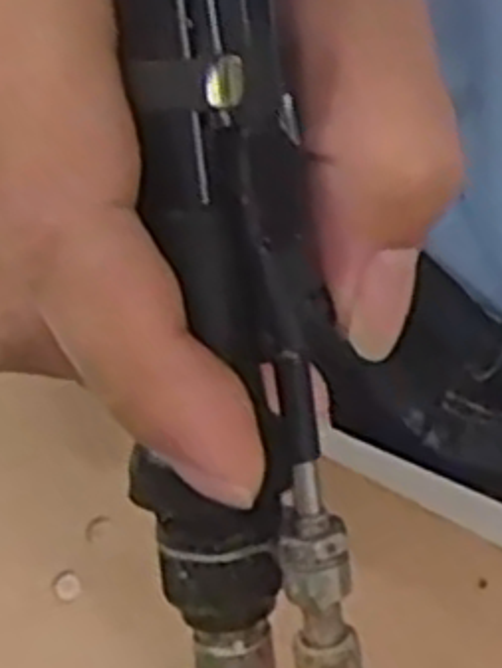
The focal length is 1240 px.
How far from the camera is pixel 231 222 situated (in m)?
0.182

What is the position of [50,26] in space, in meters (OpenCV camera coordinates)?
(-0.027, -0.042, 0.169)

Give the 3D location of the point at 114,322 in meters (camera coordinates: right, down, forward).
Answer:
(-0.018, -0.002, 0.170)

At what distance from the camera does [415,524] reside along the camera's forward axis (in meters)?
0.262

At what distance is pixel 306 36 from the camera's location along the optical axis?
0.610 feet

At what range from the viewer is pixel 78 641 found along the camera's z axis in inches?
10.15

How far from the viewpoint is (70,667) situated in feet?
0.840

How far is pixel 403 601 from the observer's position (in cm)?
25.7

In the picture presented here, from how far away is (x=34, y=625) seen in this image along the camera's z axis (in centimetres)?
26.0

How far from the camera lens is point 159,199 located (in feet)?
0.585

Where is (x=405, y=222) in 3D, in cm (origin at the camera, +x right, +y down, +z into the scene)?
(2.3, -1.7, 18.5)

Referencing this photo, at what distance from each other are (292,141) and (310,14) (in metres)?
0.021

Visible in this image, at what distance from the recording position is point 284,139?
18.0cm
